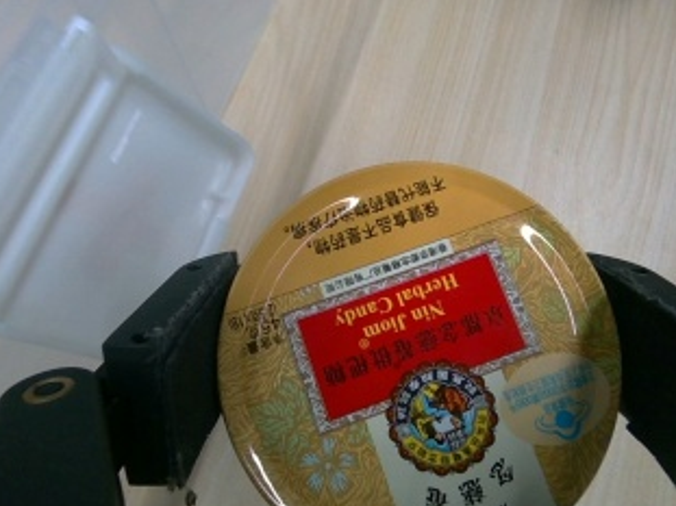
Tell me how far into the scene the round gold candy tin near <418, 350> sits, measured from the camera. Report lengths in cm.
7.6
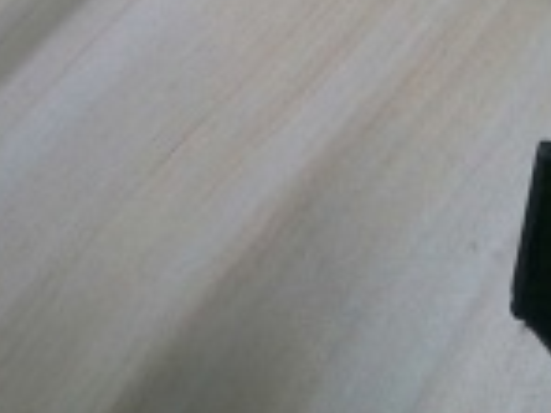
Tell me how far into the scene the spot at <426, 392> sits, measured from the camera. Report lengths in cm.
14.5
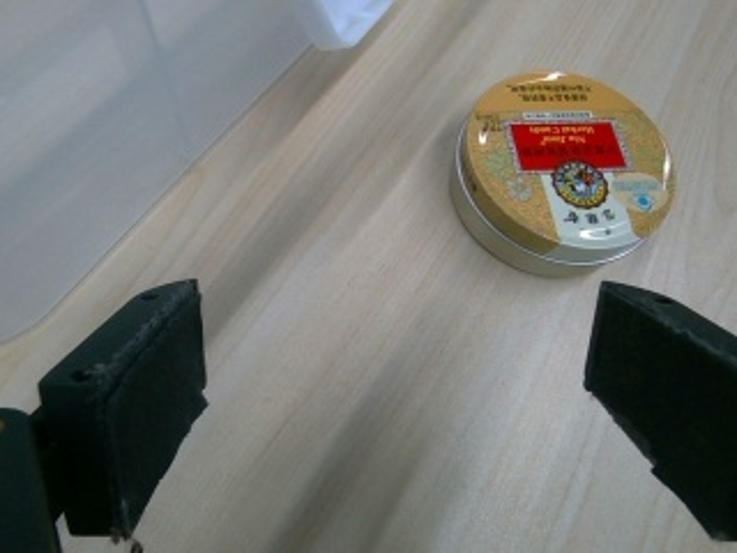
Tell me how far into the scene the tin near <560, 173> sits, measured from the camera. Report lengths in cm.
15.9
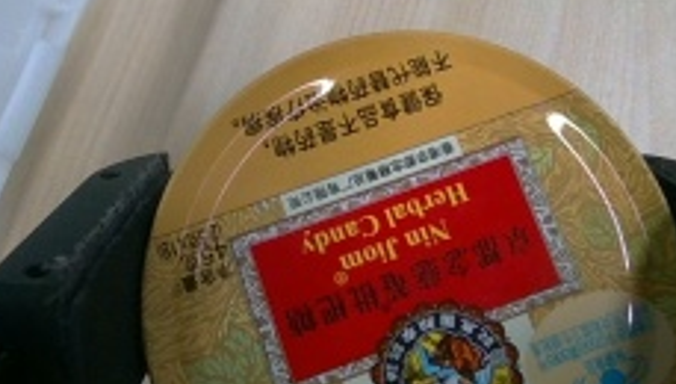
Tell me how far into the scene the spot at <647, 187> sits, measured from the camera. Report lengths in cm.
8.0
